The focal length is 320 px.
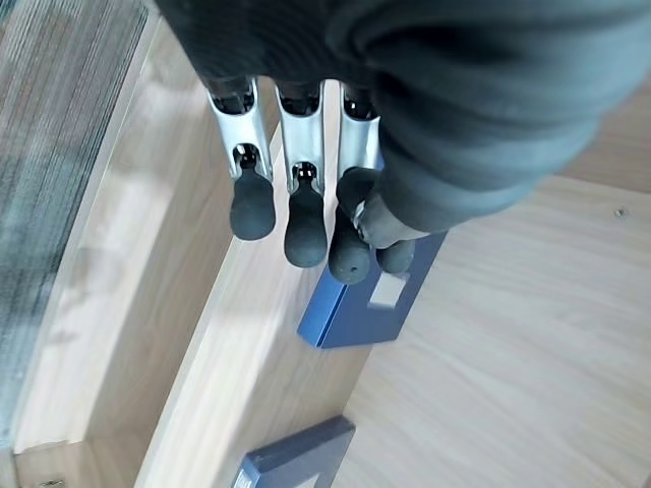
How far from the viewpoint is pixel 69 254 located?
542 mm

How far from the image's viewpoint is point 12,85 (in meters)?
0.435

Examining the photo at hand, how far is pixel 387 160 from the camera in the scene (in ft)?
0.259

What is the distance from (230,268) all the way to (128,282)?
1.382ft

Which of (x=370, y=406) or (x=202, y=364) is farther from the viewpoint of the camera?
(x=370, y=406)

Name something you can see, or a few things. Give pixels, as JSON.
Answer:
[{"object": "wooden shelf", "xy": [509, 336]}, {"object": "blue folder", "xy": [361, 306]}]

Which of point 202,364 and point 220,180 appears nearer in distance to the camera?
point 202,364

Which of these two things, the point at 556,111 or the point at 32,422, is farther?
the point at 32,422

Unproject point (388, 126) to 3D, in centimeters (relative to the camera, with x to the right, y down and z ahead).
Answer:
(1.3, -3.0, 7.1)

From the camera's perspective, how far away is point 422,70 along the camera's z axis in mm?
55

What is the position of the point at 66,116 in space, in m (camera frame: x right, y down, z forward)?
(-0.411, -0.225, 0.490)

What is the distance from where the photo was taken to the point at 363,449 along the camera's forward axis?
0.560 metres

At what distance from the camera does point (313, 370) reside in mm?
443

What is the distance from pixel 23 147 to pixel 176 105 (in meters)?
0.228

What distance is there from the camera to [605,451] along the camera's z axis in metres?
0.382

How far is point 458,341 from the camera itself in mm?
501

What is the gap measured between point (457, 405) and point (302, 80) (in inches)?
20.78

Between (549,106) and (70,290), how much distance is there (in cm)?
67.2
